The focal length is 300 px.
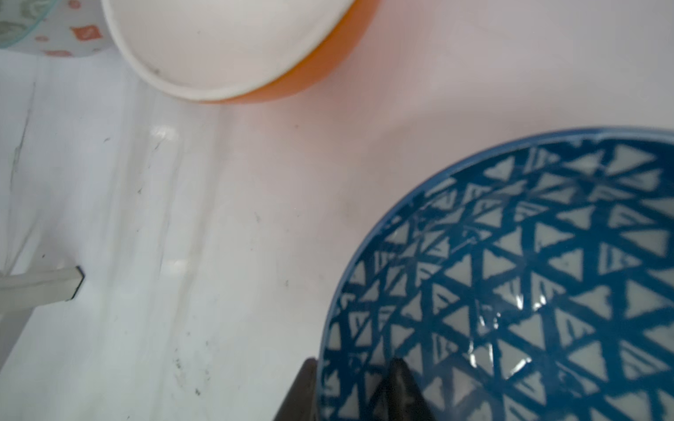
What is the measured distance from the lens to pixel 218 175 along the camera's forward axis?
0.16 m

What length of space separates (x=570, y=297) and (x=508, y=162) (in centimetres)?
5.6

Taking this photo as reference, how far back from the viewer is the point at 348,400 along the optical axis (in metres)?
0.08

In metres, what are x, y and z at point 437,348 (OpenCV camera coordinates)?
(0.034, 0.043, 0.097)

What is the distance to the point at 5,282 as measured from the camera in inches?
6.95

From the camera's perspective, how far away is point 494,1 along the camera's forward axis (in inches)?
4.45

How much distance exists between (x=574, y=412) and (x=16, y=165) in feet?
1.18

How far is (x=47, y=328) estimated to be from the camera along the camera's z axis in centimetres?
21.8

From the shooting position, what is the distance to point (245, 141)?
0.16m

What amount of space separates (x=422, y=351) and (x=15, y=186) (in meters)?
0.31

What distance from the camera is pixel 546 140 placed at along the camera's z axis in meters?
0.06

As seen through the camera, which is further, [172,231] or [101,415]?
[101,415]

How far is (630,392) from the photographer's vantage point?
85mm

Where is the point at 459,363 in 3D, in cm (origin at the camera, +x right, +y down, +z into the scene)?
(4.1, 4.8, 9.8)

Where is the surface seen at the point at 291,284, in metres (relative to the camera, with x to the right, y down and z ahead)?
(-0.022, 0.034, 0.147)

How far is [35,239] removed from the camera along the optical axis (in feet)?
0.74

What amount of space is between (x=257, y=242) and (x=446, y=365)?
0.10 metres

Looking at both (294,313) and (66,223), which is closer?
(294,313)

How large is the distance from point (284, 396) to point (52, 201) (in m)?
0.21

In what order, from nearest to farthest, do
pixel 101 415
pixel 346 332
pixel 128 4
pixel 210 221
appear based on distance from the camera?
pixel 346 332, pixel 128 4, pixel 210 221, pixel 101 415

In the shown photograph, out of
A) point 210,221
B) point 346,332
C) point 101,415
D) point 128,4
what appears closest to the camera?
point 346,332

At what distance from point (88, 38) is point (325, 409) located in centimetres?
18.8

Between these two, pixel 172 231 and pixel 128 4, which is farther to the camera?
pixel 172 231
